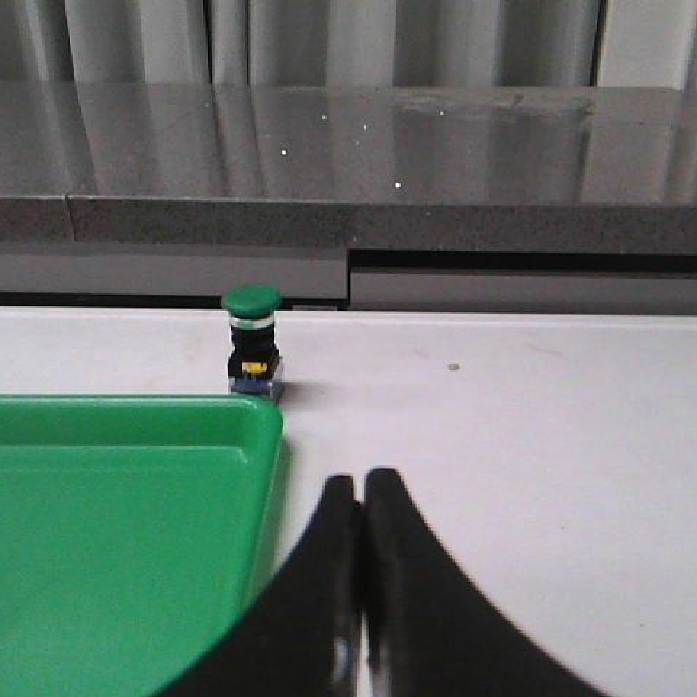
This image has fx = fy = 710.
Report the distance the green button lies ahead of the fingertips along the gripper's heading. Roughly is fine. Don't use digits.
three hundred twenty-seven millimetres

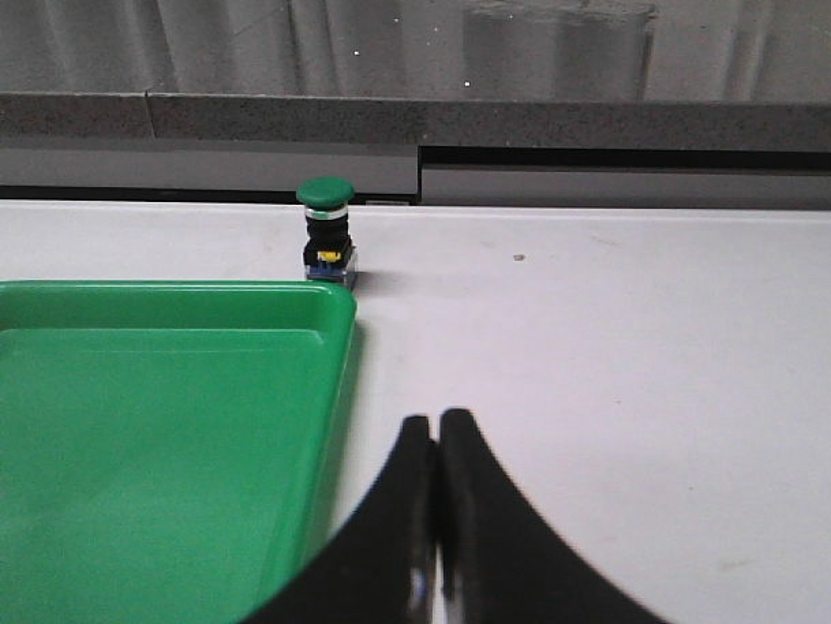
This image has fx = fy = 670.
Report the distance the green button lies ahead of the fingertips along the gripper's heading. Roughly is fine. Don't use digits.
three hundred thirty-three millimetres

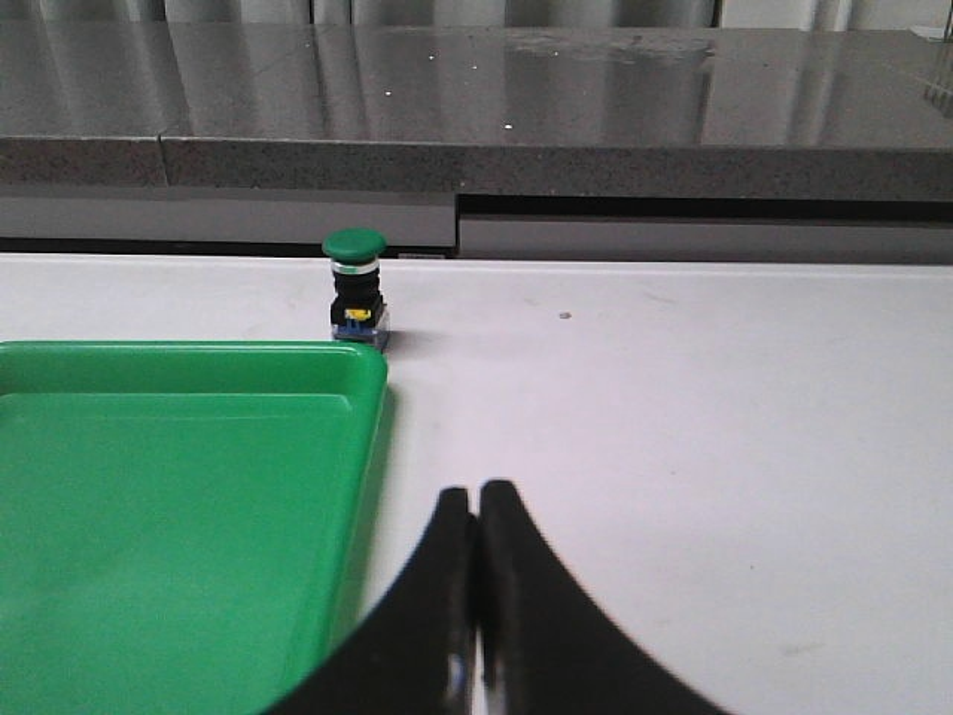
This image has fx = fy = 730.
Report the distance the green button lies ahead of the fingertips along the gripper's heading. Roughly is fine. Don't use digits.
three hundred thirty-two millimetres

